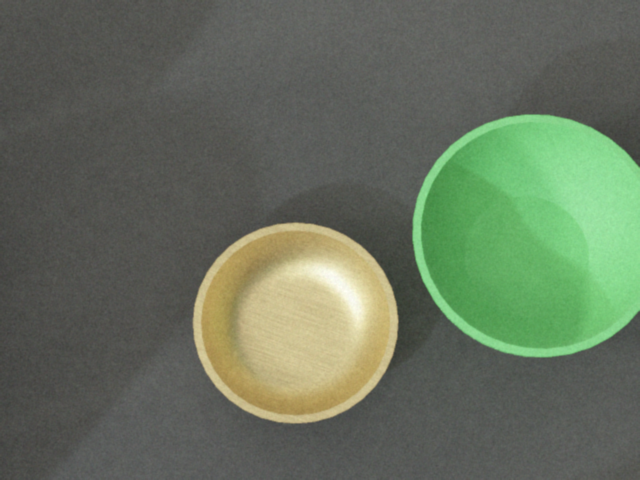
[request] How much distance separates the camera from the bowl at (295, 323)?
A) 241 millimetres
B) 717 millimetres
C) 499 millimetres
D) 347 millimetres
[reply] B
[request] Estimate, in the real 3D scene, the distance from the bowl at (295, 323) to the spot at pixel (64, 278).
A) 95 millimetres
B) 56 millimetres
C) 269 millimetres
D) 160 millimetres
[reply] A
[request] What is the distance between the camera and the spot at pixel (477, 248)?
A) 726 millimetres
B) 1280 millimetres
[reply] A
